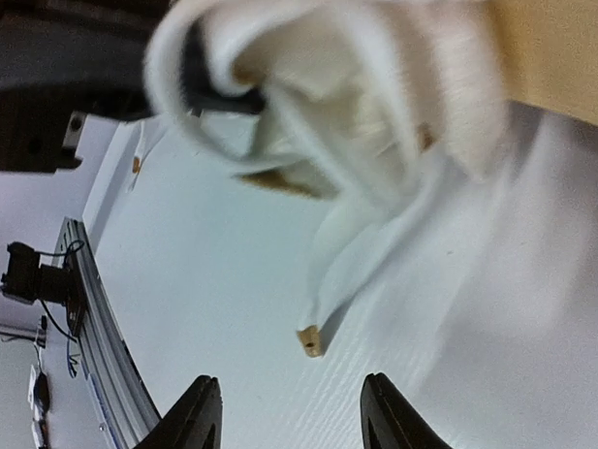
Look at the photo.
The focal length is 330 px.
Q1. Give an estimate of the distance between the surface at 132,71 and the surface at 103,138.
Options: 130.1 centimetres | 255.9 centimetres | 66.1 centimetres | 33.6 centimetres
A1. 66.1 centimetres

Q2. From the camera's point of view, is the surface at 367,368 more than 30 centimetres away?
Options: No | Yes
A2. No

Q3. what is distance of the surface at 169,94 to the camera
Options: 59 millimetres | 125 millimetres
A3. 59 millimetres

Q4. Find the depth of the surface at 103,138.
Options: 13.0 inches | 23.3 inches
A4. 23.3 inches

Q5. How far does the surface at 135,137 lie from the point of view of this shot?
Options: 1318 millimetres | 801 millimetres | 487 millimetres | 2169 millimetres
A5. 487 millimetres

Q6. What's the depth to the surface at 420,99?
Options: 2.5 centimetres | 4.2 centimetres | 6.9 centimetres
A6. 6.9 centimetres

